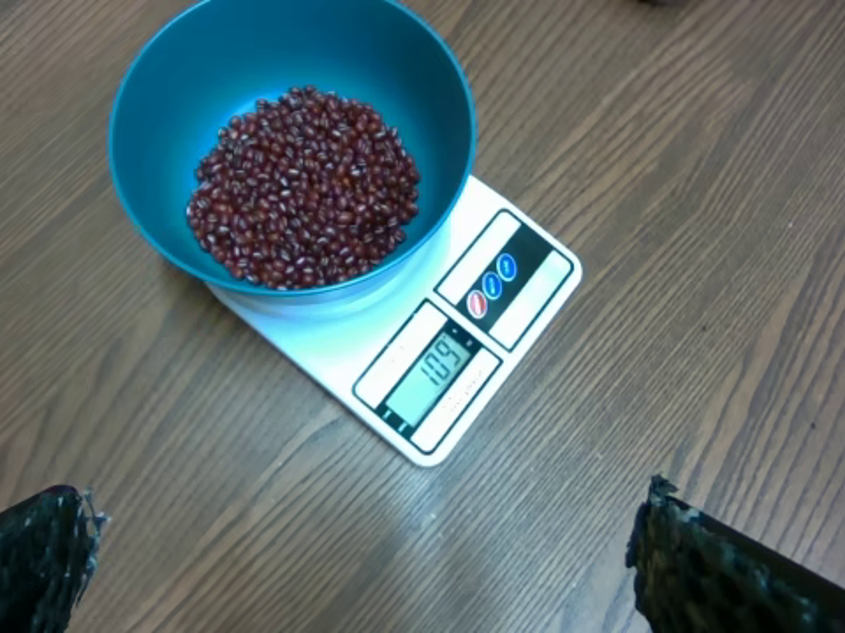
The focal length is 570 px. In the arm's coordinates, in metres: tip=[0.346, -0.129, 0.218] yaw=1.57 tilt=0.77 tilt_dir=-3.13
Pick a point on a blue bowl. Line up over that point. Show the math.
Blue bowl: pixel (243, 50)
Where the gripper would land: (374, 509)
Offset right in the picture ≈ -0.069 m
Offset up in the picture ≈ 0.233 m
Picture right, in the arm's axes = (cos(yaw), sin(yaw)) = (cos(1.57), sin(1.57)) = (0.001, 1.000)
Picture up, in the arm's axes = (-sin(yaw), cos(yaw)) = (-1.000, 0.001)
Move = offset right · picture right + offset up · picture up = -0.069 · (0.001, 1.000) + 0.233 · (-1.000, 0.001) = (-0.233, -0.069) m
Target = tip + move = (0.346, -0.129) + (-0.233, -0.069) = (0.113, -0.198) m
Distance to move = √((-0.233)² + (-0.069)²) = 0.243 m
Already lined up (within 0.02 m)? 0.243 ≥ 0.02, so no
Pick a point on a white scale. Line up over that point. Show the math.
White scale: pixel (414, 340)
Where the gripper would land: (374, 509)
Offset right in the picture ≈ 0.022 m
Offset up in the picture ≈ 0.088 m
Picture right, in the arm's axes = (cos(yaw), sin(yaw)) = (cos(1.57), sin(1.57)) = (0.001, 1.000)
Picture up, in the arm's axes = (-sin(yaw), cos(yaw)) = (-1.000, 0.001)
Move = offset right · picture right + offset up · picture up = 0.022 · (0.001, 1.000) + 0.088 · (-1.000, 0.001) = (-0.088, 0.022) m
Target = tip + move = (0.346, -0.129) + (-0.088, 0.022) = (0.258, -0.107) m
Distance to move = √((-0.088)² + 0.022²) = 0.091 m
Already lined up (within 0.02 m)? 0.091 ≥ 0.02, so no
